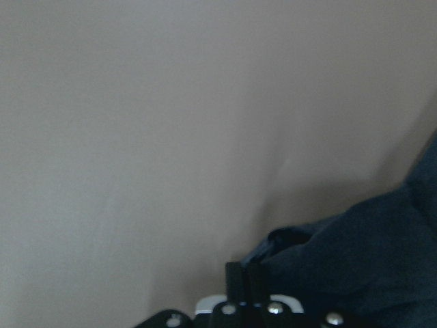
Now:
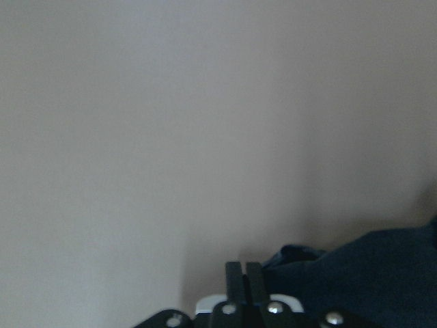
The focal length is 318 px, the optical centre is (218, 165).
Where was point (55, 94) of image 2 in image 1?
out of view
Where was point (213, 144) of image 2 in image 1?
[232, 60]
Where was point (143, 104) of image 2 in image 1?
[167, 12]
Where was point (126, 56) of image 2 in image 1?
out of view
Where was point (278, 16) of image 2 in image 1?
out of view
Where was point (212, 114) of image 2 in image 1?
[234, 32]
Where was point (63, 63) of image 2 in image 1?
out of view
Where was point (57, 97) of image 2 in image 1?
out of view
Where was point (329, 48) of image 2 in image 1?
out of view
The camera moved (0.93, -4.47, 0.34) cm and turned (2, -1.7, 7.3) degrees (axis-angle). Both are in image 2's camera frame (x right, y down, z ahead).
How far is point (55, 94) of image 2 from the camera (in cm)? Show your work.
Match in image 1: out of view, so can't triangulate
Depth ≈ 18.9 cm
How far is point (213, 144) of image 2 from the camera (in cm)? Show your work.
Match in image 1: (232, 60)
Lens distortion: small
With the camera's turn undone = (232, 60) rotated by (-2, 1.7, -7.3) degrees = (229, 71)
Disparity in y = 71 − 144 = -73 px
Pixels from centre = 71 − 165 = -94 px
Depth = (focal length × move down − pixels from centre × move ahead) ÷ disparity = (318 × (-4.47) − (-94) × 0.34) ÷ (-73) = (-1421.46 − (-31.96)) ÷ (-73) = -1389.5 ÷ (-73) = 19.0 cm
